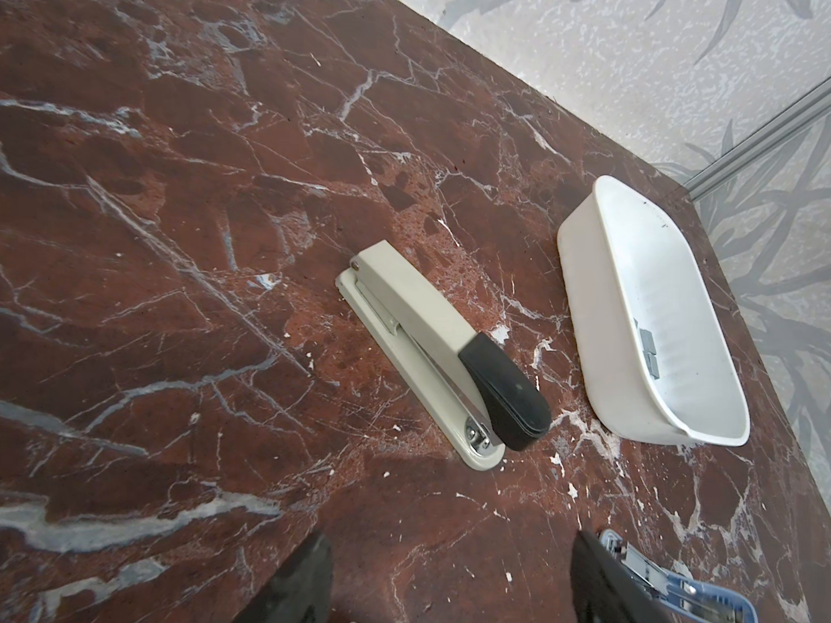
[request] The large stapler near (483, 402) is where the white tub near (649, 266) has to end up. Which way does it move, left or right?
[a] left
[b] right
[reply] [a]
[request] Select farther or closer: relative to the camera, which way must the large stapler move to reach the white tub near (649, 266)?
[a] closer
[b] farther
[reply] [b]
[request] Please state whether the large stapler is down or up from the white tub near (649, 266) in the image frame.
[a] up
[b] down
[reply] [b]
